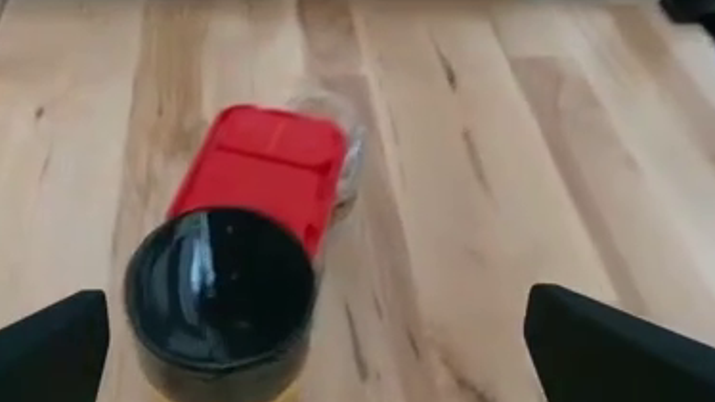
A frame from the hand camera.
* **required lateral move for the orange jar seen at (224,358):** Left
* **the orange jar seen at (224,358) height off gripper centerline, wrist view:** Down by 2 cm
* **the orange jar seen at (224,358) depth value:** 13 cm
